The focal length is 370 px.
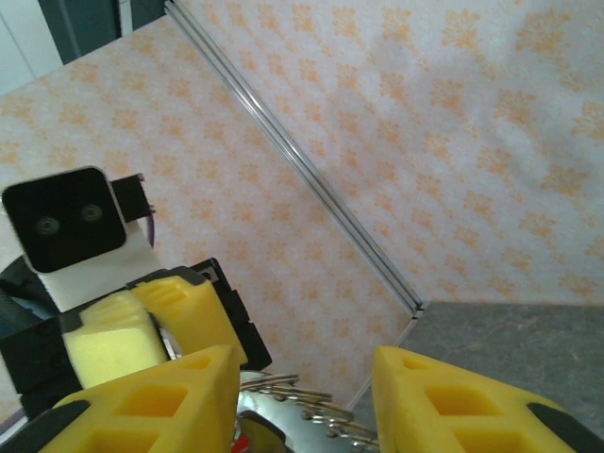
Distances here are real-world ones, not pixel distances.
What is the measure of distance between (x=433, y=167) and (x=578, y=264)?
0.27m

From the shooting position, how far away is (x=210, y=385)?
0.07m

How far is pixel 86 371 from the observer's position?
11.5 cm

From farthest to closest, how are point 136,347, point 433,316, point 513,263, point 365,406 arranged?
point 433,316 > point 365,406 > point 513,263 > point 136,347

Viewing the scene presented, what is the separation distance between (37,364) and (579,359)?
638 mm

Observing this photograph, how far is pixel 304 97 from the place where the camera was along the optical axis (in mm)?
765

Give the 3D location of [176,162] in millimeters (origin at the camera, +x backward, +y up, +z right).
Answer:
(-807, 133, -285)

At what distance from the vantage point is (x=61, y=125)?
2.402ft

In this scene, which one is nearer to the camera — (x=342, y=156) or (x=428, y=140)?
(x=428, y=140)

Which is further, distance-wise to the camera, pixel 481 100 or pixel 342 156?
pixel 342 156

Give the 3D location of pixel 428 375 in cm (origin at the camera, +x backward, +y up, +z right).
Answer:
(-7.4, -3.0, 2.5)

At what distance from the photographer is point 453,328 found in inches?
30.05

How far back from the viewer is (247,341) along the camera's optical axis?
19.1 centimetres

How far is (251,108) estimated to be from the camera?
881mm

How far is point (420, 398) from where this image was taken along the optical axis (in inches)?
2.57

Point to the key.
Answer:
(324,410)

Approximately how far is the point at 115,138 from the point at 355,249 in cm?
60.6

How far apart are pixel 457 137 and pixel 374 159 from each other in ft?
0.64
